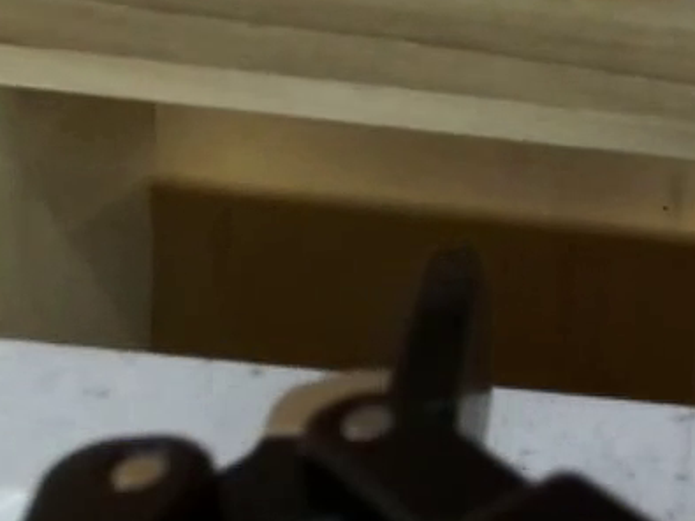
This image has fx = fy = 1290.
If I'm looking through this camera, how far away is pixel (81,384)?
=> It's about 0.187 meters away.
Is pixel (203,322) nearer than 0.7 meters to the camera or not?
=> Yep
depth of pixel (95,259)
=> Roughly 0.288 meters from the viewpoint.
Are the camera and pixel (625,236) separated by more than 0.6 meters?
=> Nope
